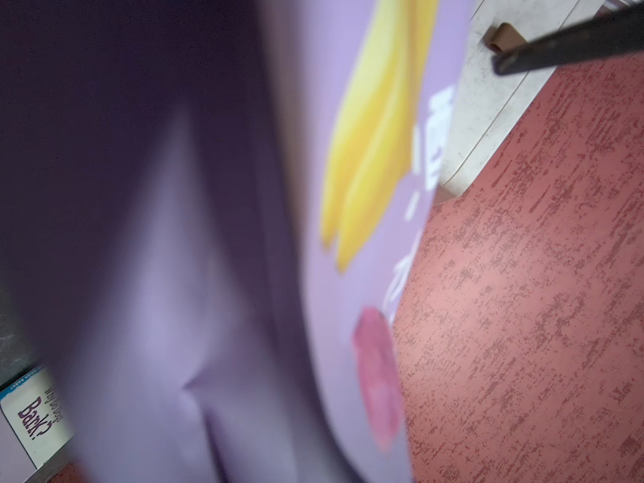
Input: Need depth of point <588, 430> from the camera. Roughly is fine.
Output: 63 centimeters
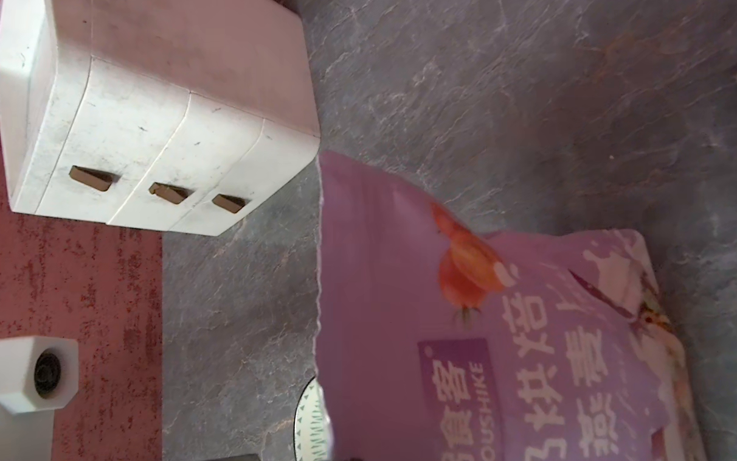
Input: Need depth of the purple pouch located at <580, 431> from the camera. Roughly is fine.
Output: 13 centimeters
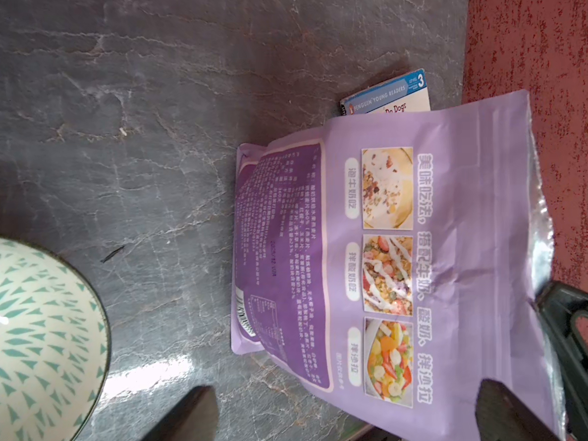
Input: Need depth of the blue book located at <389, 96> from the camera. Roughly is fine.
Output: 39 centimeters
